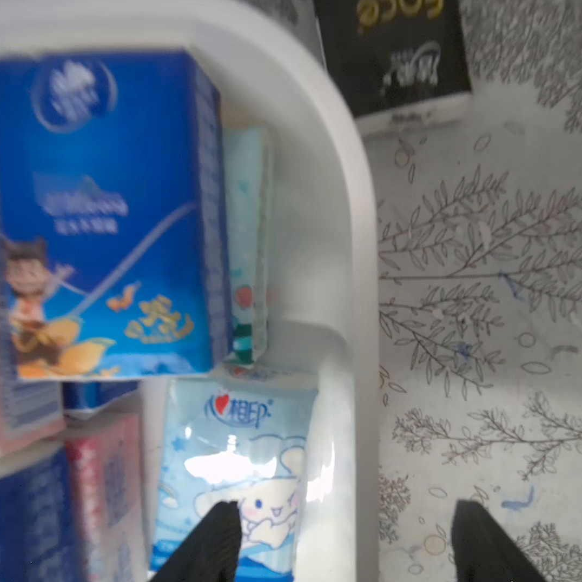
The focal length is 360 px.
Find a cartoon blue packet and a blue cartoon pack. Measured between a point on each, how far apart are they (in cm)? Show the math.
Cartoon blue packet: at (238, 416), depth ≈ 12.5 cm
Blue cartoon pack: at (104, 121), depth ≈ 8.5 cm
Difference in the image plane ≈ 7.7 cm
Depth difference = 12.5 - 8.5 = 4.0 cm
Straight-line distance = sqrt(difference in the image plane^2 + depth difference^2) = sqrt(7.7^2 + 4.0^2) = 8.7 cm
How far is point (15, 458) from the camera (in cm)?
10.9
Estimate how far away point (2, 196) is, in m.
0.088
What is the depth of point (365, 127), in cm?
12.5
